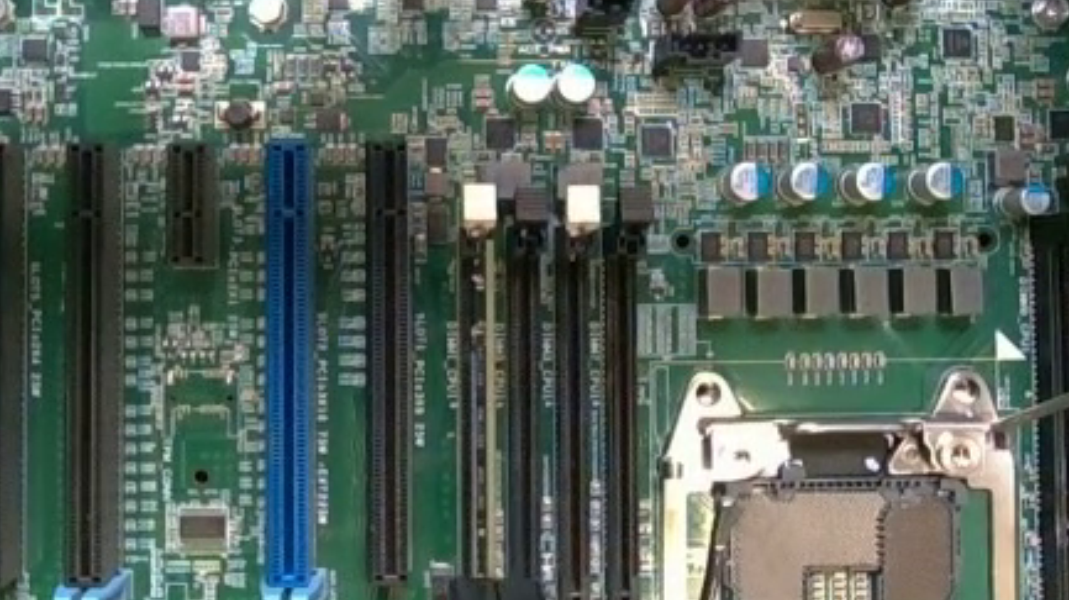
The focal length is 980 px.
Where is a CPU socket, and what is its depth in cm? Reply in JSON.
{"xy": [845, 579], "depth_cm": 20.6}
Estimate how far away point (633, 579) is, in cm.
20.5
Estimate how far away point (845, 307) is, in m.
0.205
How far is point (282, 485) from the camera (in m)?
0.199
